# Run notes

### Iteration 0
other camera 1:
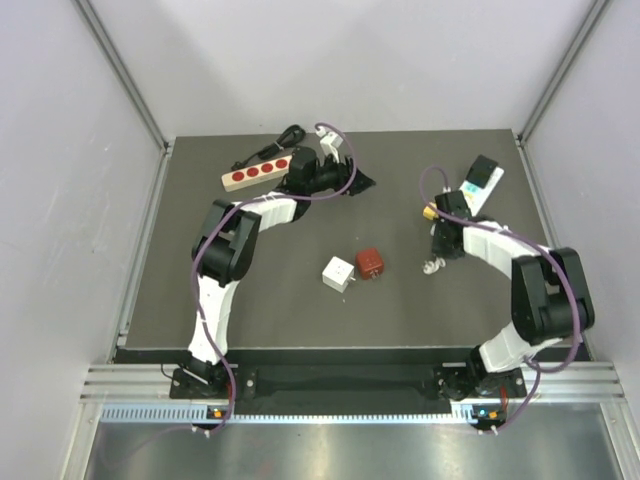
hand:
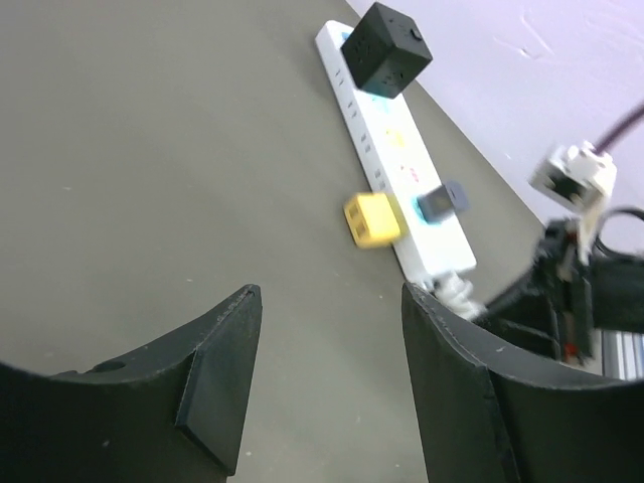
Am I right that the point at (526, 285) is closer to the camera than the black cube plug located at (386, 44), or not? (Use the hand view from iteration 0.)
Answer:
Yes.
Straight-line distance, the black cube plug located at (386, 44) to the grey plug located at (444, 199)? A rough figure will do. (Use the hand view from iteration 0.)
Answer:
Around 157 millimetres.

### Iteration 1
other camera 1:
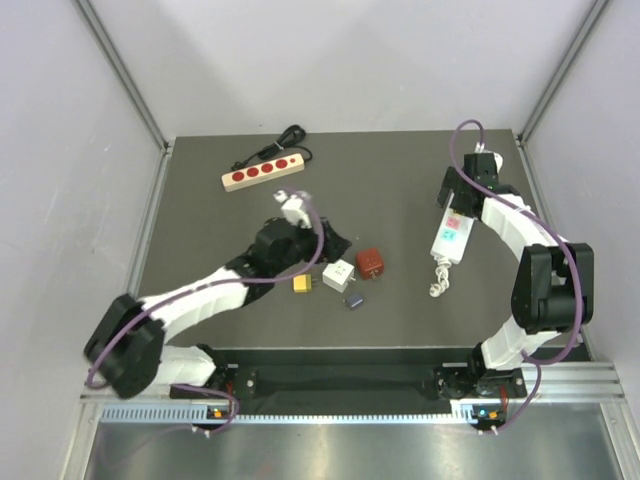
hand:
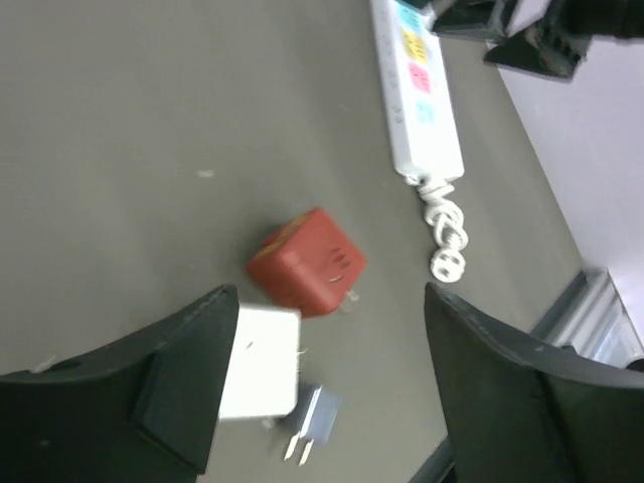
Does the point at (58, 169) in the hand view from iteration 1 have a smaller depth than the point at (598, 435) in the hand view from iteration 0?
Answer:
No.
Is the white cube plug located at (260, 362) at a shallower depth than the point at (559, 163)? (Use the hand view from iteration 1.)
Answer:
Yes.
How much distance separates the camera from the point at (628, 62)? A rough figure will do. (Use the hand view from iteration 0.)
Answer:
Around 487 millimetres.
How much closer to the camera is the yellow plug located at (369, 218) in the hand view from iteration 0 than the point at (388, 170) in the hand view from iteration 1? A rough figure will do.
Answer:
69 millimetres.
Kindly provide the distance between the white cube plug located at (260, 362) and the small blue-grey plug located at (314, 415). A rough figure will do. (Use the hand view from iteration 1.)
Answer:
Around 74 millimetres.
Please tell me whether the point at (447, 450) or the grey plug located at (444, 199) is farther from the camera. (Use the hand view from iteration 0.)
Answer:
The grey plug located at (444, 199).
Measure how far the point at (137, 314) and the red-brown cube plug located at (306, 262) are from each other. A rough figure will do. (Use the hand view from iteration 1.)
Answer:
Around 112 millimetres.
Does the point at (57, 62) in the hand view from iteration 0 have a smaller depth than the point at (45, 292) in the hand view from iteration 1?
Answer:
No.
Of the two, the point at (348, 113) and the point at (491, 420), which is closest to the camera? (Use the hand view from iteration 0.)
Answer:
The point at (491, 420).
